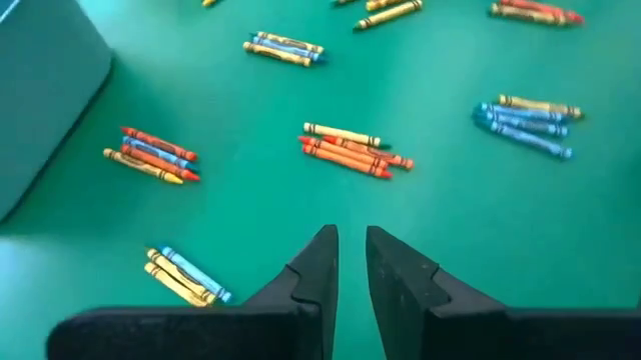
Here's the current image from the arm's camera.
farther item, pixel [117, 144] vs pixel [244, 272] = Pixel [117, 144].
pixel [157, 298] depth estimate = 291 mm.
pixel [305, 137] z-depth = 330 mm.
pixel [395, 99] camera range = 342 mm.
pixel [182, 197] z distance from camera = 319 mm.
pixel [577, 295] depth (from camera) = 278 mm.
